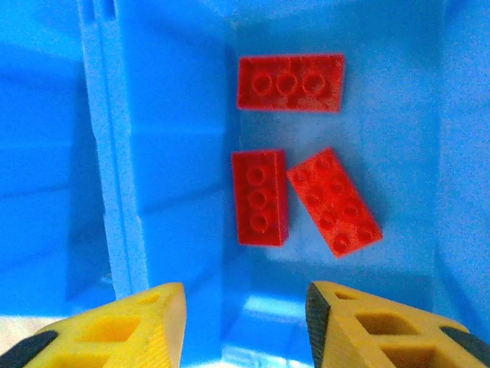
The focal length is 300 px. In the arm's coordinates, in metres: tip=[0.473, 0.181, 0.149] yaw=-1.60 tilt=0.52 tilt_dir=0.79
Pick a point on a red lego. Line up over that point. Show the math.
Red lego: at (342, 218)
Spot straight below the gripper: (311, 220)
Offset right in the picture ≈ 0.019 m
Offset up in the picture ≈ 0.003 m
Picture right, in the arm's axes = (cos(yaw), sin(yaw)) = (cos(-1.60), sin(-1.60)) = (-0.029, -1.000)
Picture up, in the arm's axes = (-sin(yaw), cos(yaw)) = (1.000, -0.029)
Move = offset right · picture right + offset up · picture up = 0.019 · (-0.029, -1.000) + 0.003 · (1.000, -0.029) = (0.002, -0.019) m
Goal = tip + move = (0.473, 0.181) + (0.002, -0.019) = (0.475, 0.162) m
Distance to move = √(0.002² + (-0.019)²) = 0.019 m
Lined up already (within 0.02 m)? 0.019 < 0.02, so yes
